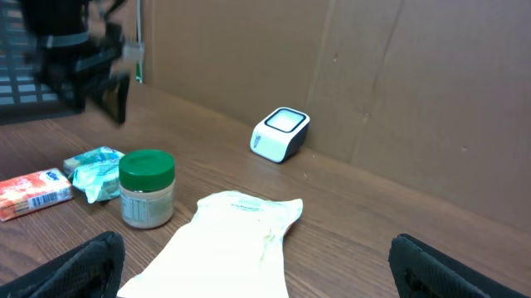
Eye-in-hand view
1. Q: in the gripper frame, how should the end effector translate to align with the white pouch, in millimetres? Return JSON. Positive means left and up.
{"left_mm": 47, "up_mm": -160}
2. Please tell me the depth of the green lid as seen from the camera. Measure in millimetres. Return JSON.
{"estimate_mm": 326}
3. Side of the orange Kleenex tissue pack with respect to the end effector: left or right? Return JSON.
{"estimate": "left"}
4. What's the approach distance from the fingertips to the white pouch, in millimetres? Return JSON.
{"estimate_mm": 142}
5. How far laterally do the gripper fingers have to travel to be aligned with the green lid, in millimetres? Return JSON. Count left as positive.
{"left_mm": 143}
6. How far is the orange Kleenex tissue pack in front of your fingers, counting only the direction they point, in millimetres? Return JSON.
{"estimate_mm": 209}
